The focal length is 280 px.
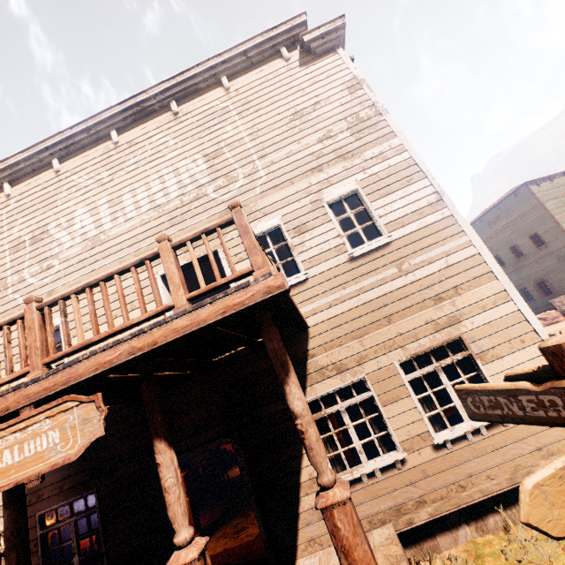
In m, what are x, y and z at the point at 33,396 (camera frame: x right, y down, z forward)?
(-2.68, 1.23, 3.05)

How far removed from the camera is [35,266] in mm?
7707

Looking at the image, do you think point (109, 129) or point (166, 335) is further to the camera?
point (109, 129)

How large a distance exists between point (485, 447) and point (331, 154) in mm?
6873

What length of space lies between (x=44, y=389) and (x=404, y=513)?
18.9 ft

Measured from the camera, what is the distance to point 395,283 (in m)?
5.96

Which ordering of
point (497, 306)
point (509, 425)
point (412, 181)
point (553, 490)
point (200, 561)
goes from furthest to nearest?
point (412, 181) → point (497, 306) → point (509, 425) → point (200, 561) → point (553, 490)

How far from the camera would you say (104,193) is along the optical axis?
800 cm

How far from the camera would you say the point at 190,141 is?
798cm

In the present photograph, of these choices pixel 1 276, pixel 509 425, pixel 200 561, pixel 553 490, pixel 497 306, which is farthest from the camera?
pixel 1 276

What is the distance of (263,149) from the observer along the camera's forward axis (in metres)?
7.50

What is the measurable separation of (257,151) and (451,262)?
5.43m

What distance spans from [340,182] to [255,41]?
17.1ft

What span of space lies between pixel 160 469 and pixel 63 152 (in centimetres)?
969

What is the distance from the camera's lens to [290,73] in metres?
8.04

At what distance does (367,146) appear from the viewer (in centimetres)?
698

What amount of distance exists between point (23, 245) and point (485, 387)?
10.8m

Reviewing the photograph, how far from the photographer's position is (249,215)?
7008mm

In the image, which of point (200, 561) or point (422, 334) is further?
point (422, 334)

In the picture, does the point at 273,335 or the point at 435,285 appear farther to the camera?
the point at 435,285

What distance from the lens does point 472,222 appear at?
29406 mm

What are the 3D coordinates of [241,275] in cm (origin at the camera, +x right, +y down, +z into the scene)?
(-46, -7, 320)

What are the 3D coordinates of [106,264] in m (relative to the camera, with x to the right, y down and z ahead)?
(-4.56, -0.47, 7.32)
